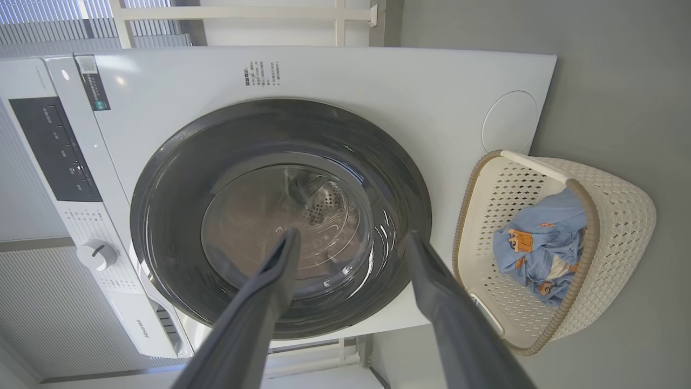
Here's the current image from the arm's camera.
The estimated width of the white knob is fifty-three millimetres.
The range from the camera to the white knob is four hundred millimetres.
